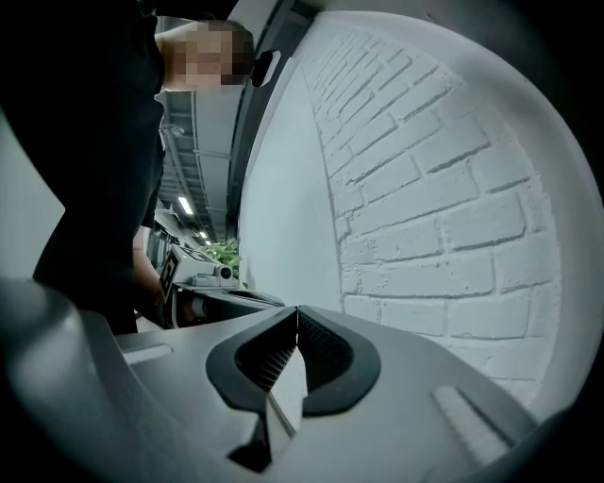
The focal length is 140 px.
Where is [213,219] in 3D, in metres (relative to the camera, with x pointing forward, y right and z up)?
(3.633, -2.505, 0.560)

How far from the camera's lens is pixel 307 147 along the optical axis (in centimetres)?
50.3

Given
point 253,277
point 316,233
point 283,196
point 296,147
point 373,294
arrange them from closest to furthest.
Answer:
point 373,294
point 316,233
point 296,147
point 283,196
point 253,277

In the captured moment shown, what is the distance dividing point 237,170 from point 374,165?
104.26 inches

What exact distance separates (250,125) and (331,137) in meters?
1.844

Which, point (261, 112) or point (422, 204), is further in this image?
point (261, 112)

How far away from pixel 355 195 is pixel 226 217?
13.322 feet

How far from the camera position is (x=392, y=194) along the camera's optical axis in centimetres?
23.2

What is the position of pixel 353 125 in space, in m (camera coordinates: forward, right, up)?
(0.300, 0.131, 0.292)

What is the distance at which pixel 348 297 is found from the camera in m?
0.315

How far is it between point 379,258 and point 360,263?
50mm

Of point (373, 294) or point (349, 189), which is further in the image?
point (349, 189)

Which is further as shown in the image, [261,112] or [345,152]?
[261,112]

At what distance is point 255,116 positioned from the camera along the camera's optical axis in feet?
4.681

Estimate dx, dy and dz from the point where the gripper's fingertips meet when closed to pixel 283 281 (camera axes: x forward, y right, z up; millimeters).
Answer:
(550, -83, -148)

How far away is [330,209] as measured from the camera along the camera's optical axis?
383 millimetres

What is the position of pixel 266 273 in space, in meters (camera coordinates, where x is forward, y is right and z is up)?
(0.905, -0.236, -0.223)

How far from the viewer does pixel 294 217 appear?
22.41 inches

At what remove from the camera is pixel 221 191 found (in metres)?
2.627

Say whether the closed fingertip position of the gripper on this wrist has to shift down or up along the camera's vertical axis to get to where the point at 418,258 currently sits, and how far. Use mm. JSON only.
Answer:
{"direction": "up", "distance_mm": 23}

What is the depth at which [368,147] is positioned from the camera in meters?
0.270

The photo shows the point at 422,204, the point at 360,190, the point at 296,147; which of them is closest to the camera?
the point at 422,204

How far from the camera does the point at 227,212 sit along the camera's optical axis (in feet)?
11.555

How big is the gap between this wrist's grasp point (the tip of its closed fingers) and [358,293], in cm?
23.8

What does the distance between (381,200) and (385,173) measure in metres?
0.055

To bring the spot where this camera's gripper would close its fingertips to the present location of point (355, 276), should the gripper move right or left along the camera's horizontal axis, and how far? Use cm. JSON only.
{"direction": "right", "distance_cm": 12.5}

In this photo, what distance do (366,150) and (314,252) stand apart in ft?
1.023
